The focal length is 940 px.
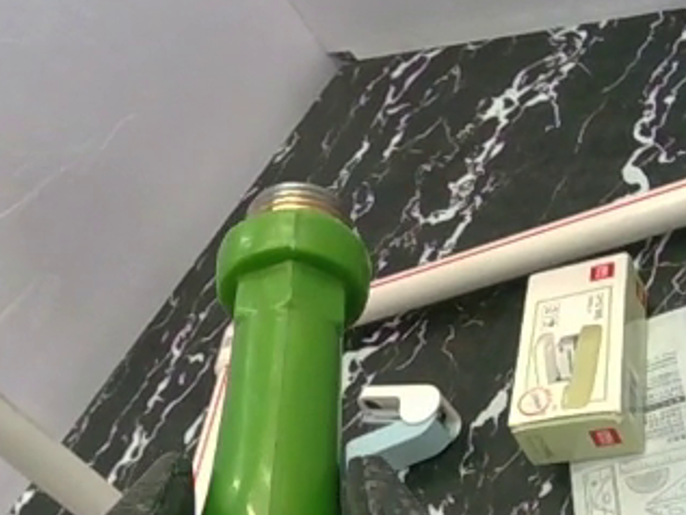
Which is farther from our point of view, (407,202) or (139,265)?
(139,265)

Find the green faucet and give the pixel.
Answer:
[275,423]

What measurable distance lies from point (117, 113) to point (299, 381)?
29.45 inches

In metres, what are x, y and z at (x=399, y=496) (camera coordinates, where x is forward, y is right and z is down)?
(0.119, 0.007, 0.031)

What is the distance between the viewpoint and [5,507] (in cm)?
73.9

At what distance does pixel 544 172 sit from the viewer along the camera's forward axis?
0.65 meters

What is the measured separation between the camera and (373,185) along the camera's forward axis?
76.1cm

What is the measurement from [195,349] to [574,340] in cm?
35.9

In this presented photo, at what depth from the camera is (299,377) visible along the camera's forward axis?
14.2 cm

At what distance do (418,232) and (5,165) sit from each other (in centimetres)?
34.9

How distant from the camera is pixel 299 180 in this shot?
0.84 meters

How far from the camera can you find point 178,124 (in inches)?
35.13

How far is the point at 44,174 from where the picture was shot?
800 mm

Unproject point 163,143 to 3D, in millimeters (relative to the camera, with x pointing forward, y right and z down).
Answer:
(881, -167, -103)

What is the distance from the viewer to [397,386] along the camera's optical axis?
0.58m

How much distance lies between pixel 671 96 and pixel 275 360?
55.6 cm

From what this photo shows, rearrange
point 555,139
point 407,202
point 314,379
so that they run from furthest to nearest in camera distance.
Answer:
point 407,202 > point 555,139 > point 314,379

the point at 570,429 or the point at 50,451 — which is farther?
the point at 50,451
